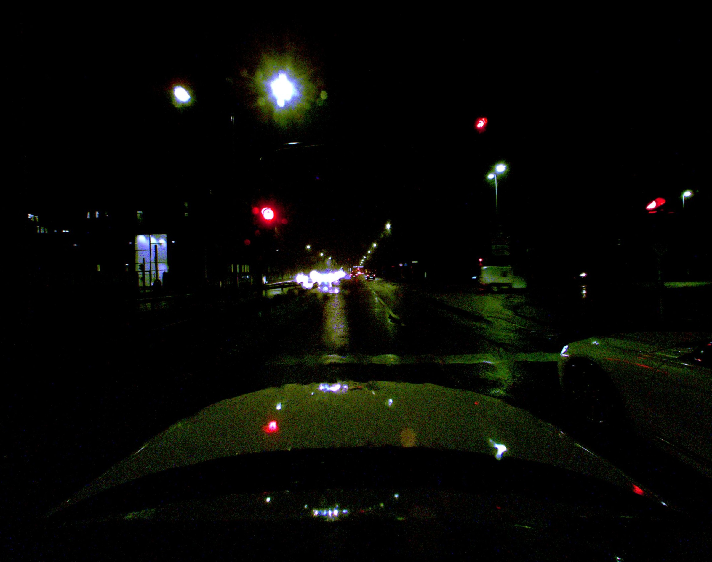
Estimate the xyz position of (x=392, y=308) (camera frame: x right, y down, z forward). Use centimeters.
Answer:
(153, 115, 1204)

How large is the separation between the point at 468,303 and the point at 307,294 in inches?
333

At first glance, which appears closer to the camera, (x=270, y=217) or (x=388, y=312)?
(x=270, y=217)

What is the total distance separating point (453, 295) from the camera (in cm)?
1761

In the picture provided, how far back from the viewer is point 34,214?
294 cm

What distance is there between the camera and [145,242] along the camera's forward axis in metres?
27.6

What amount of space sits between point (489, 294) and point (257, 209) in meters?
14.5

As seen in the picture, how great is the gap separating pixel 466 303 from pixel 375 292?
8.35 meters

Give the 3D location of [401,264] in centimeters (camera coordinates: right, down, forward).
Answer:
(843, -296, 5289)

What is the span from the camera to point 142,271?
2681 centimetres

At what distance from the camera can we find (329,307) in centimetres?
1292

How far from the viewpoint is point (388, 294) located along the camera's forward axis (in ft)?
62.6

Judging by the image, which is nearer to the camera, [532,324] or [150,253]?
[532,324]

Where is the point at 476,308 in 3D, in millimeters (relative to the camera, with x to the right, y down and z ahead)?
(4924, 1102, 11773)

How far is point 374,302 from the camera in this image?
15.0 metres

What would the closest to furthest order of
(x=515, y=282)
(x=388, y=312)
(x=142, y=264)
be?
(x=388, y=312) → (x=515, y=282) → (x=142, y=264)

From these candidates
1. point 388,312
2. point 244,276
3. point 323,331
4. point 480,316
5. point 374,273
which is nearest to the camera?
point 323,331

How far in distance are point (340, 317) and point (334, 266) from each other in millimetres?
32679

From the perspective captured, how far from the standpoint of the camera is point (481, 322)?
28.6 ft

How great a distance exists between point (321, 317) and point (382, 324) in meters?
2.42

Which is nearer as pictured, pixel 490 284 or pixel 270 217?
pixel 270 217

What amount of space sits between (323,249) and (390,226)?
1875 cm

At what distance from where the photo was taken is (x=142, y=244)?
90.5 ft
